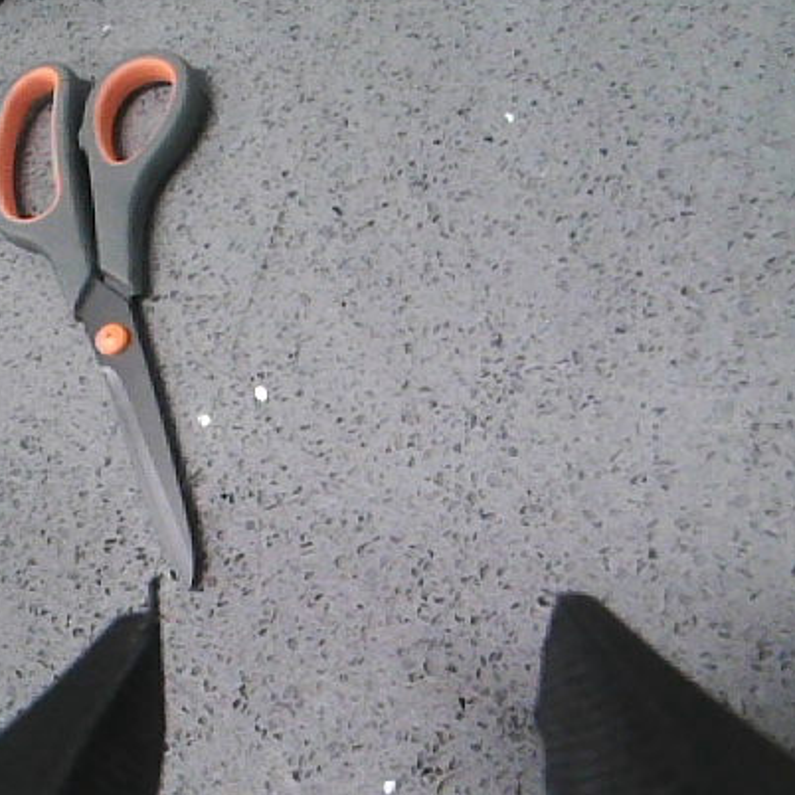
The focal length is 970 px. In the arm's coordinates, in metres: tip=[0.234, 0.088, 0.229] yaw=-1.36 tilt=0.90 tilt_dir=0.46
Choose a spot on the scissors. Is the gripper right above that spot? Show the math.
Scissors: at (95, 224)
Going straight down, the gripper lands at: (521, 792)
Error right in the picture: about -0.112 m
Error up in the picture: about 0.175 m
Picture right, in the arm's axes = (cos(yaw), sin(yaw)) = (cos(-1.36), sin(-1.36)) = (0.209, -0.978)
Picture up, in the arm's axes = (-sin(yaw), cos(yaw)) = (0.978, 0.209)
Move = error right * picture right + error up * picture up = -0.112 * (0.209, -0.978) + 0.175 * (0.978, 0.209) = (0.148, 0.146) m
New position = tip + move = (0.234, 0.088) + (0.148, 0.146) = (0.382, 0.234) m
Distance to move = sqrt(0.148^2 + 0.146^2) = 0.208 m
Lined up (within 0.02 m)? 0.208 >= 0.02, so no
